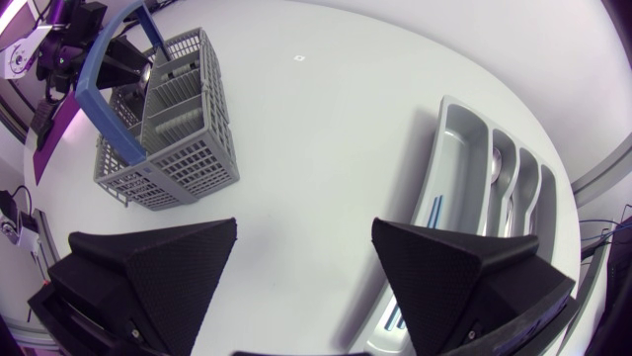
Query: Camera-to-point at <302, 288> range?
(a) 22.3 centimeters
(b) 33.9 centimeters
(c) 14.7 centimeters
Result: a
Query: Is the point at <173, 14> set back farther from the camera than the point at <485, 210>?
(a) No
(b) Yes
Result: b
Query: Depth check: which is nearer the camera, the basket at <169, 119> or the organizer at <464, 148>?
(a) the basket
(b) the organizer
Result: a
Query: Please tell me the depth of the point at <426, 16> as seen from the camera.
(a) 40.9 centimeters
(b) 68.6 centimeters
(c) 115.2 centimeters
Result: a
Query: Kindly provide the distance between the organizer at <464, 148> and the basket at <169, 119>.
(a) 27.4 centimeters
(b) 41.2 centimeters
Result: b
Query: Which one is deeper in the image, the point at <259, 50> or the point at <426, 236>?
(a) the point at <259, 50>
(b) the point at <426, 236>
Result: a
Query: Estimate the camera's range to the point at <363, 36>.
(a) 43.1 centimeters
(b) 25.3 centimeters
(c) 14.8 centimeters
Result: a
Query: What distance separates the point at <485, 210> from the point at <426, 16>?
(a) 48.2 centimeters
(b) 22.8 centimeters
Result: a
